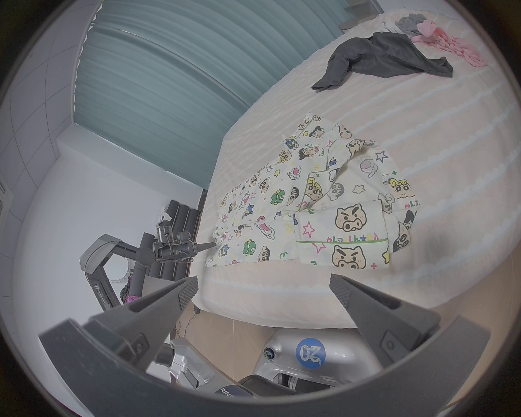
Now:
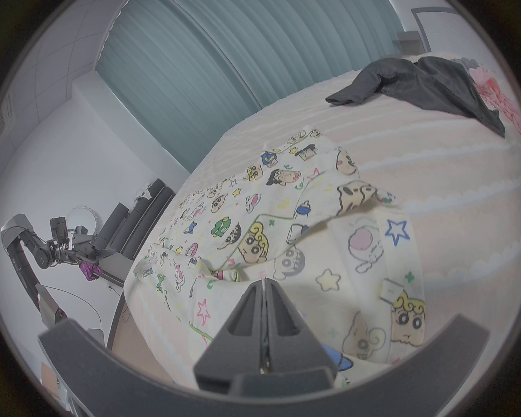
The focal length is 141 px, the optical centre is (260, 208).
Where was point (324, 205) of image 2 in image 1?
[343, 156]
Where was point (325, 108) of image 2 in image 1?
[313, 95]
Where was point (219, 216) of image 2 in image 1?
[271, 192]
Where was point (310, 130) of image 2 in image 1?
[311, 116]
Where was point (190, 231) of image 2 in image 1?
[250, 212]
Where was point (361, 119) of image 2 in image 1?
[344, 99]
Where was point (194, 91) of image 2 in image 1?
[180, 109]
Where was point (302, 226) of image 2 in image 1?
[336, 169]
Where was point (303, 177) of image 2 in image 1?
[322, 148]
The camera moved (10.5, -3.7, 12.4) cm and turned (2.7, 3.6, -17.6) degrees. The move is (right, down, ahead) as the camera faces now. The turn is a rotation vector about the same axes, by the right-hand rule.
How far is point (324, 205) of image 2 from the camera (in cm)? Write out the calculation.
Same point in image 1: (343, 156)
Lens distortion: too large to triangulate
Depth: about 13.5 cm
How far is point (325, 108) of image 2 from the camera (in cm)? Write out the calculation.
Same point in image 1: (313, 95)
Lens distortion: too large to triangulate
Depth: about 36.9 cm
